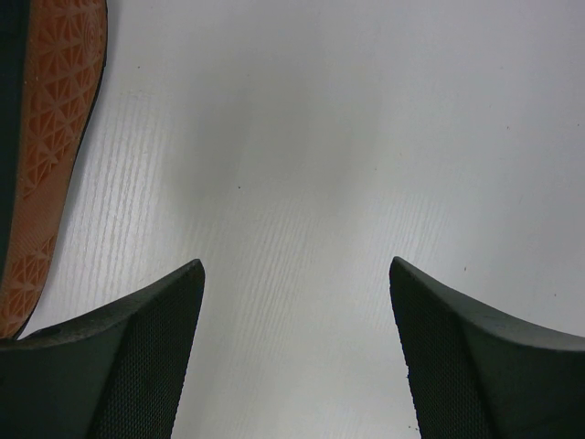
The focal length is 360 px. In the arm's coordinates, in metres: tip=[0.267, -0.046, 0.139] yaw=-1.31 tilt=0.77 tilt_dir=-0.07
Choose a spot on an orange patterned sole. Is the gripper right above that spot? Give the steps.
Orange patterned sole: pixel (68, 29)
Going straight down, the gripper lands at: (244, 220)
Gap right in the picture ≈ -0.090 m
Gap up in the picture ≈ 0.105 m
Picture right, in the arm's axes = (cos(yaw), sin(yaw)) = (cos(-1.31), sin(-1.31)) = (0.258, -0.966)
Picture up, in the arm's axes = (-sin(yaw), cos(yaw)) = (0.966, 0.258)
Move = gap right * picture right + gap up * picture up = -0.090 * (0.258, -0.966) + 0.105 * (0.966, 0.258) = (0.078, 0.114) m
Goal = tip + move = (0.267, -0.046) + (0.078, 0.114) = (0.345, 0.068) m
Distance to move = sqrt(0.078^2 + 0.114^2) = 0.138 m
Lined up (within 0.02 m)? 0.138 >= 0.02, so no
